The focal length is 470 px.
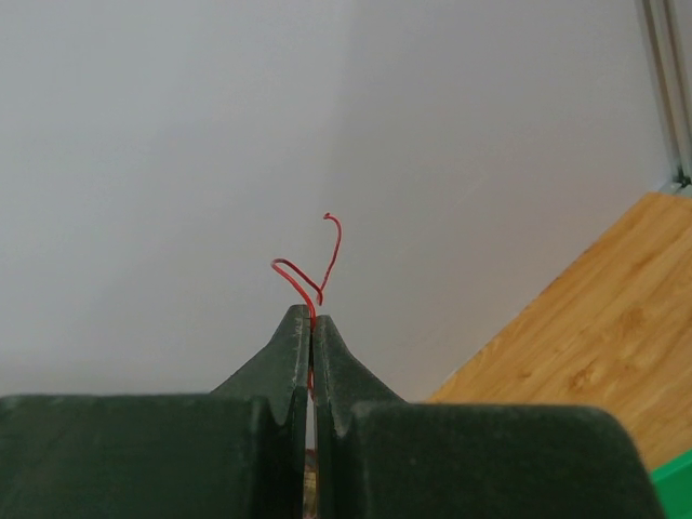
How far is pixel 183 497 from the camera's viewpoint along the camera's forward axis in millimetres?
29

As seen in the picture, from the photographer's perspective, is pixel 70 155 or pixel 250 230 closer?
pixel 70 155

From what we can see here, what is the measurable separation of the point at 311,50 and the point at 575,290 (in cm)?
53.5

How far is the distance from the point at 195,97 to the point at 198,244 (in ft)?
0.508

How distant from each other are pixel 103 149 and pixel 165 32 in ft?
0.417

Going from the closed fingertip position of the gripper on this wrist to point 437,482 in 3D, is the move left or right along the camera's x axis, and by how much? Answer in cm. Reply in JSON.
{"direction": "right", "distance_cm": 1.7}

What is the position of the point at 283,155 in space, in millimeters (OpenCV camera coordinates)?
(-71, -117, 523)

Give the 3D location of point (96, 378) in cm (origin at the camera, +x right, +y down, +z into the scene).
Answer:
(-28.0, 13.4, 50.2)

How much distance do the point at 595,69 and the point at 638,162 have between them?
0.632 ft

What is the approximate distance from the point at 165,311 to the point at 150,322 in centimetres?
2.0

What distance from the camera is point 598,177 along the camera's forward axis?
756 millimetres

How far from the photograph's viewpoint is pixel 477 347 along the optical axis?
750 mm

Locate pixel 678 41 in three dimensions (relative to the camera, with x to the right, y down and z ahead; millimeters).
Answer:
(475, -312, 698)

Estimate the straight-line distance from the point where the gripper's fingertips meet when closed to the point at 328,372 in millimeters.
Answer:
56

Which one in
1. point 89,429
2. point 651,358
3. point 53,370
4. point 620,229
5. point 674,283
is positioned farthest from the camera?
point 620,229

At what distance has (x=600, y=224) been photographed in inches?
31.12

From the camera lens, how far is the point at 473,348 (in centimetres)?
74.6

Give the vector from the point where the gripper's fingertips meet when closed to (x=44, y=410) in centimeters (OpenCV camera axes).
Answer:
(-1.1, -0.9, -11.6)

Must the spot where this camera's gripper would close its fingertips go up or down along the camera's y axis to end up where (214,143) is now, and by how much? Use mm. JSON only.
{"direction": "up", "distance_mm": 143}

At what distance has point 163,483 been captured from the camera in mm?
30

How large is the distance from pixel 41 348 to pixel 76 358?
36mm

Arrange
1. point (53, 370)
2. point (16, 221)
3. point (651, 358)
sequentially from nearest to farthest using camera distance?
1. point (16, 221)
2. point (53, 370)
3. point (651, 358)

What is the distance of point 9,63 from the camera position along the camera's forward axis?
0.386 m

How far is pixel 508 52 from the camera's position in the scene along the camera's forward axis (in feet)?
2.017

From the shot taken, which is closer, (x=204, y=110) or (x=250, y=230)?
(x=204, y=110)

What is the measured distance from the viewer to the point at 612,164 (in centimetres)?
76.2
